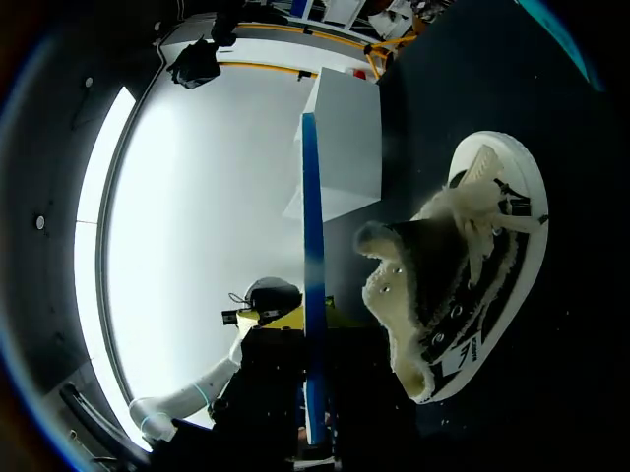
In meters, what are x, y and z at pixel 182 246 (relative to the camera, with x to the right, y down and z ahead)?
(-1.056, 0.100, 1.393)

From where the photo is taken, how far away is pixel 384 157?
35.2 cm

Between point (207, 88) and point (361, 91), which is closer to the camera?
point (361, 91)

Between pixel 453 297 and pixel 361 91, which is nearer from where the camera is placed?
pixel 453 297

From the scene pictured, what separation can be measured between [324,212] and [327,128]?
0.238m

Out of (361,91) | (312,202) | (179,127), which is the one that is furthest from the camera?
(179,127)

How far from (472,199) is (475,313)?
0.069m

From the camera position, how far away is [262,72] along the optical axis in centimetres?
141.8

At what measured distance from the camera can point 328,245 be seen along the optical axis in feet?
2.009

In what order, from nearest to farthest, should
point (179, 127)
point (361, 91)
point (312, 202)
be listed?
point (312, 202) < point (361, 91) < point (179, 127)

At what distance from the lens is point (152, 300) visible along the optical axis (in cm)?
128.0

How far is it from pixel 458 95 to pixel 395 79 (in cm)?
20.2

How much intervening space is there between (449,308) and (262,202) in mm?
1542

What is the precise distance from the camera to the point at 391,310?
0.502ft

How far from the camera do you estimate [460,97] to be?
166 millimetres

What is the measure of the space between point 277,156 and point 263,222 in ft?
1.720

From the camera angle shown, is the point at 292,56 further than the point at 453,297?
Yes

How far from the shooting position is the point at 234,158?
4.798 ft

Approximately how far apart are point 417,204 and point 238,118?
5.522ft

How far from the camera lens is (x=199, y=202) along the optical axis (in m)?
1.424

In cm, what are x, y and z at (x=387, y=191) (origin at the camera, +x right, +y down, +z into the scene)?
(12.0, -7.2, 33.5)

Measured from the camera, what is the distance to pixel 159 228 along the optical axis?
1346 mm

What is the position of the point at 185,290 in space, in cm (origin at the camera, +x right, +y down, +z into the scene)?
(-104.8, 45.6, 138.1)
